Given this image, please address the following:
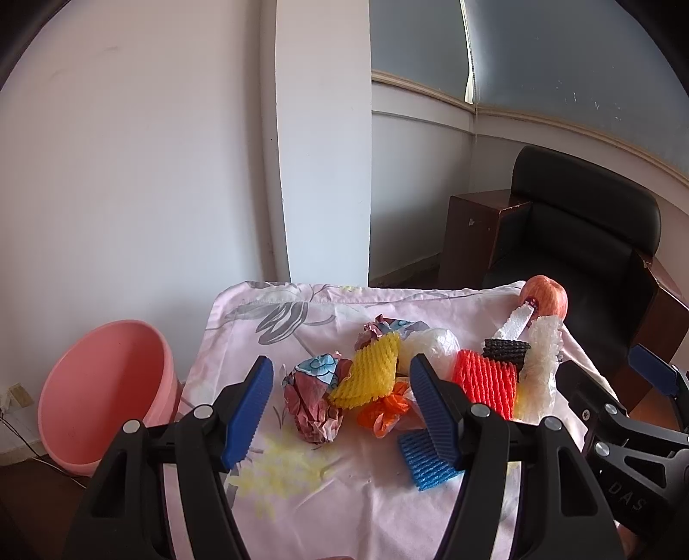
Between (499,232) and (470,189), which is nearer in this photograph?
(499,232)

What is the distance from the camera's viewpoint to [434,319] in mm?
344

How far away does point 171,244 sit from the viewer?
21.54 inches

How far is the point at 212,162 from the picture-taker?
0.523m

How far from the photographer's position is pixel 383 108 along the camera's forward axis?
83.1cm

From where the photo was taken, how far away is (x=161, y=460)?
0.058 metres

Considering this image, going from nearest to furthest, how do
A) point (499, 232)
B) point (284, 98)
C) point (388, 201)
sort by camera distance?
point (284, 98) → point (499, 232) → point (388, 201)

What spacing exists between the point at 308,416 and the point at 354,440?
4.7cm

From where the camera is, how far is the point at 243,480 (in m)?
0.165

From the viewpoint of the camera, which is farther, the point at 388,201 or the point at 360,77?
the point at 388,201

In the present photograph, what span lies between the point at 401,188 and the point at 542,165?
0.703 metres

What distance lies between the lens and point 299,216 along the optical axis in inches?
24.34

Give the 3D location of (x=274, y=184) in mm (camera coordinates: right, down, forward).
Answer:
(-162, -256, 580)

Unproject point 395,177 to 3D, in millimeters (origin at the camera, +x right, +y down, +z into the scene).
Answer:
(227, -501, 1068)

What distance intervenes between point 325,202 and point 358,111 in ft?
0.862

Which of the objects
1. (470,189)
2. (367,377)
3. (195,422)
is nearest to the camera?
(195,422)

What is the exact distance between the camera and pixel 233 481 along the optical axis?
16.2 cm

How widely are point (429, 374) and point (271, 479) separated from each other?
165mm

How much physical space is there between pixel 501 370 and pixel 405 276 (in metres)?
1.196

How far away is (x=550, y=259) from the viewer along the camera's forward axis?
837 mm

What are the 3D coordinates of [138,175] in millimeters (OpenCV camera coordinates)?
(-459, -264, 421)

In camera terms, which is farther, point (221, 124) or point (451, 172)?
point (451, 172)

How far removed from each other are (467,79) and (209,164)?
4.771ft
